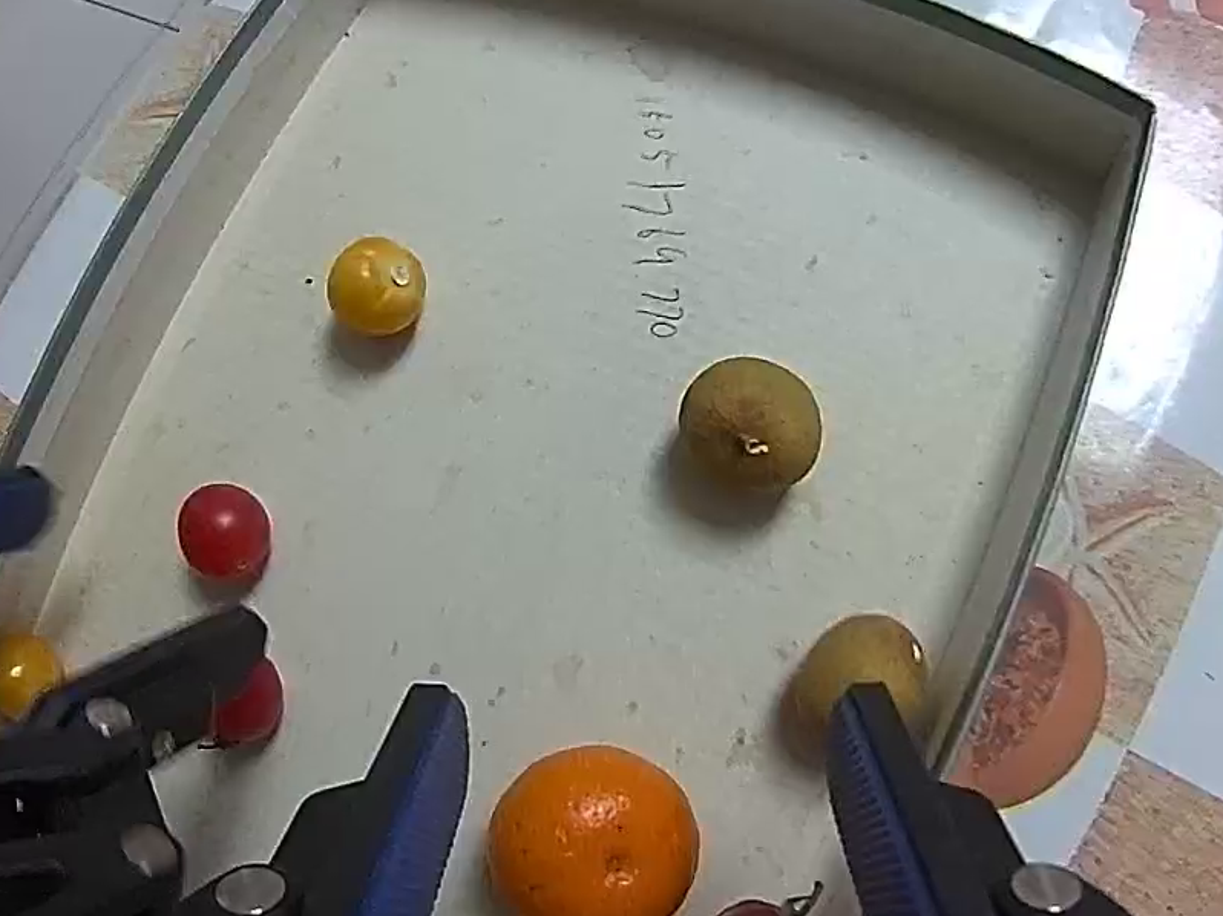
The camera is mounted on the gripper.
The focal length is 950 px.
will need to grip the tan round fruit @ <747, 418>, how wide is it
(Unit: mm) Around 27mm across.
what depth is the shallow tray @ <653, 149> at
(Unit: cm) About 22cm from the camera.
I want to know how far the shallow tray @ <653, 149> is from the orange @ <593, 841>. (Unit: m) roughly 0.16m
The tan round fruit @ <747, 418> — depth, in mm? About 177mm.
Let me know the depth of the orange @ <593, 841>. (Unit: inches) Approximately 6in.
